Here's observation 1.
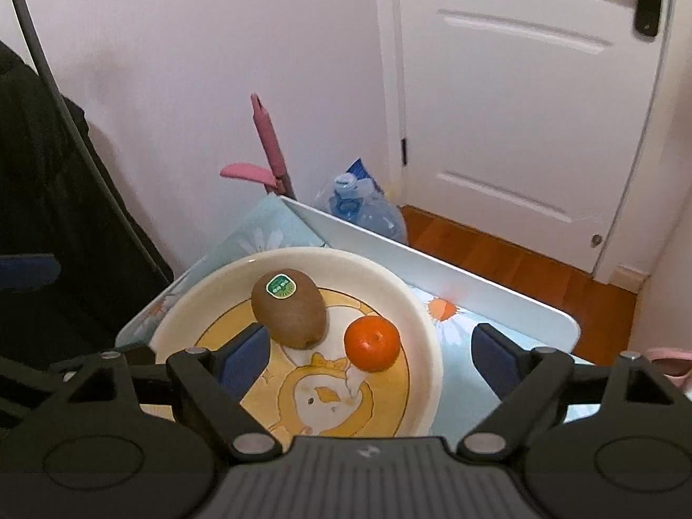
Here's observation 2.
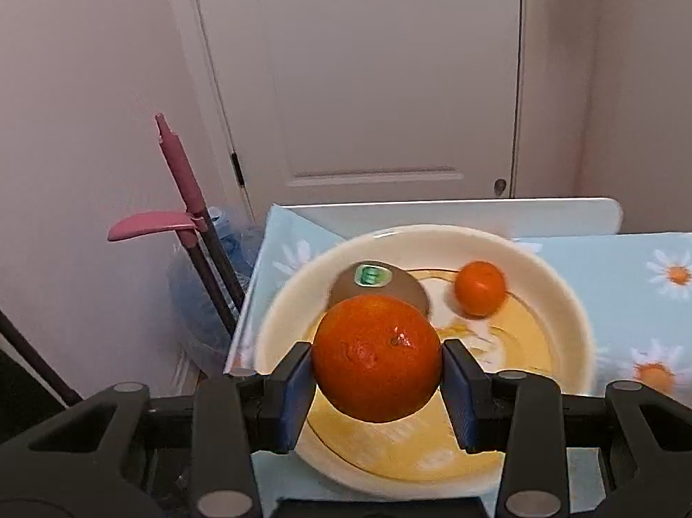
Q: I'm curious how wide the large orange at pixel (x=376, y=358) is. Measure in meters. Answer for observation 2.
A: 0.034 metres
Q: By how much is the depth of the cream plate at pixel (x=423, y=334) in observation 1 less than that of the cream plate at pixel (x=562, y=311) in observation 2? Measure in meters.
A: 0.076 metres
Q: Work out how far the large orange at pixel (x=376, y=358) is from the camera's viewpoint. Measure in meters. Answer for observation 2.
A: 0.130 metres
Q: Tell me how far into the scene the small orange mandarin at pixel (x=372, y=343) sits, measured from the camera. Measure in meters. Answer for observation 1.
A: 0.242 metres
